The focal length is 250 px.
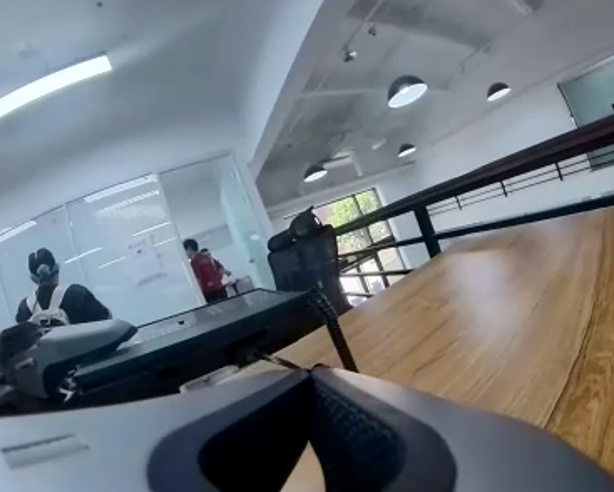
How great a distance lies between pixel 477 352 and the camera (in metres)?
0.283

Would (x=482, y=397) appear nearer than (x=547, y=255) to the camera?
Yes

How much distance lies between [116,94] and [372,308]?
3298mm

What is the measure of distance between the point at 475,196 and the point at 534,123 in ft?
6.654

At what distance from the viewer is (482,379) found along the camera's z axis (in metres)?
0.237

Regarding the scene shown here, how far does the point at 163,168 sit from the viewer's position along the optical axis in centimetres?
249.3

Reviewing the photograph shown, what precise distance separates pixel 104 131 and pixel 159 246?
1.468m

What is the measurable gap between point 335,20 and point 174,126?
2.158m

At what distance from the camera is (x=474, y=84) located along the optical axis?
391.1 cm

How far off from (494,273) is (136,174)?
120.23 inches

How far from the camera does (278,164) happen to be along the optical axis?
4.948m

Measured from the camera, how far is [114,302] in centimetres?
221.3

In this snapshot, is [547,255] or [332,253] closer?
[547,255]

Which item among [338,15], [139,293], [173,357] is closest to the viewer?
[173,357]

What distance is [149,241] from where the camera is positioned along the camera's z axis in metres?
2.412

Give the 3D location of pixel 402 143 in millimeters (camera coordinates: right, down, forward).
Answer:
(2259, -2454, 5584)

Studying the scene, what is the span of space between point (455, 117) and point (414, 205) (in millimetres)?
4979

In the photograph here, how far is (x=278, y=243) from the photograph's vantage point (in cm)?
237.8

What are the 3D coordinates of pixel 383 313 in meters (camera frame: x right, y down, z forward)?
(0.175, 0.155, 0.555)

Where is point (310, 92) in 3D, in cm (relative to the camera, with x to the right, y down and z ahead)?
(4.3, -237.7, 359.9)

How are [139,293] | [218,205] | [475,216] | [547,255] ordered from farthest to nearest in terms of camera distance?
[475,216]
[218,205]
[139,293]
[547,255]

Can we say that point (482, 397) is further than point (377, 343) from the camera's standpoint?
No

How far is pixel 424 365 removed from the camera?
31.6 centimetres
